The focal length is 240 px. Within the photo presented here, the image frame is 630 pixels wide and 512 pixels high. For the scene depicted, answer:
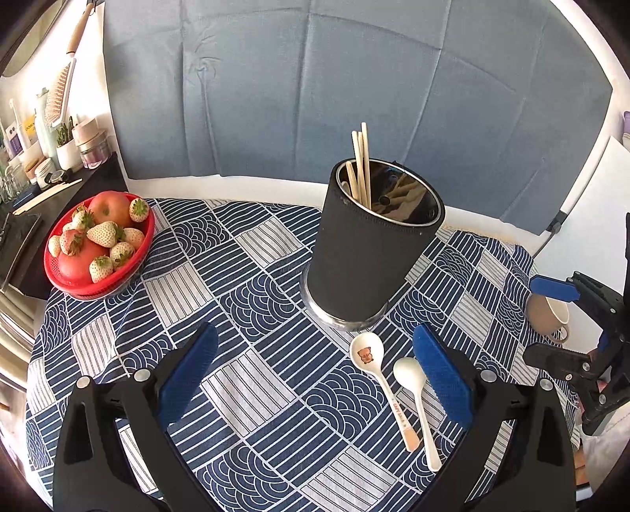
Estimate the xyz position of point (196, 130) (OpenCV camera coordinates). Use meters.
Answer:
(-0.209, -0.223, 0.352)

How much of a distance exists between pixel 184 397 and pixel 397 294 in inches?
11.83

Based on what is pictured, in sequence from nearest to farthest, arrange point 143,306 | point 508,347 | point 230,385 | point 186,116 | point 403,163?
1. point 230,385
2. point 143,306
3. point 508,347
4. point 186,116
5. point 403,163

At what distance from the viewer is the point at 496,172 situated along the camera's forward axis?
0.396 meters

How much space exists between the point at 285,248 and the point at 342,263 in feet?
0.481

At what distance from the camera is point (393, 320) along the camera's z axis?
0.296m

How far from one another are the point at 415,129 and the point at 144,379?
17.90 inches

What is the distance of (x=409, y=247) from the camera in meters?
0.180

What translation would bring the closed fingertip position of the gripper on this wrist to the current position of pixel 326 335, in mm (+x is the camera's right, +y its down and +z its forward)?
(15, 57, 140)

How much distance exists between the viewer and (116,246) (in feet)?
0.698

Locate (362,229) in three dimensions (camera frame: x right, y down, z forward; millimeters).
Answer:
(36, -20, 177)

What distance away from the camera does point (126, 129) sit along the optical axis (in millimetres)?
321

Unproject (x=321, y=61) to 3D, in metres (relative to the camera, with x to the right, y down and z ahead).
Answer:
(0.011, -0.286, 0.272)

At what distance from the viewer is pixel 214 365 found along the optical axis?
0.732ft

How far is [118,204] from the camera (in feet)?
0.769

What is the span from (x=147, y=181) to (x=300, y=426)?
0.529m

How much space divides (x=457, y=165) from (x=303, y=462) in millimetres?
534

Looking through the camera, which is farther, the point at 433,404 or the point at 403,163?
the point at 403,163

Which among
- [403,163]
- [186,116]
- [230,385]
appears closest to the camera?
[230,385]

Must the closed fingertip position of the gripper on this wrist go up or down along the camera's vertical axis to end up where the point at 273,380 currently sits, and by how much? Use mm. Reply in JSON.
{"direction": "down", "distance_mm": 94}

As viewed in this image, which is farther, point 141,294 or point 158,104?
point 158,104

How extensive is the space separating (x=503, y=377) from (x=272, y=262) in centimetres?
39.1

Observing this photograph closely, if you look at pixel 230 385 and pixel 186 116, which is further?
pixel 186 116

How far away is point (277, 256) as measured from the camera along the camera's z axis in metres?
0.328

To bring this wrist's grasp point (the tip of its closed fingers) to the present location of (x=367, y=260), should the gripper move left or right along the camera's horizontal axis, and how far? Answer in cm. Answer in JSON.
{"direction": "right", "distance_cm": 4.4}

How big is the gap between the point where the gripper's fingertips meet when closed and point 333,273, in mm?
102

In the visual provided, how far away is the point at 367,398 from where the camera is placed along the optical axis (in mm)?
226
